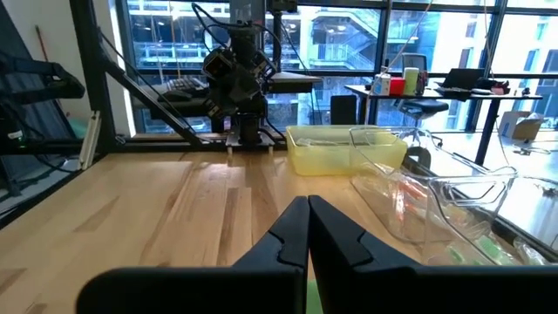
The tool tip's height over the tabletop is 198 mm.
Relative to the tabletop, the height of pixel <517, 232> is 19 mm.
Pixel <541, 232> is 25 mm above the tabletop.
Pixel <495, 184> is 96 mm above the tabletop.
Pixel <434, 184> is 101 mm above the tabletop.
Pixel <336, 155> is 41 mm above the tabletop.
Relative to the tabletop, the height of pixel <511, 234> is 17 mm.
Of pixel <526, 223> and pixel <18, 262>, pixel <526, 223> is higher.
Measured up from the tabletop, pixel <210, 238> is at 0 mm.
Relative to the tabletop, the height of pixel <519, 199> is 39 mm.
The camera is 255 mm above the tabletop.
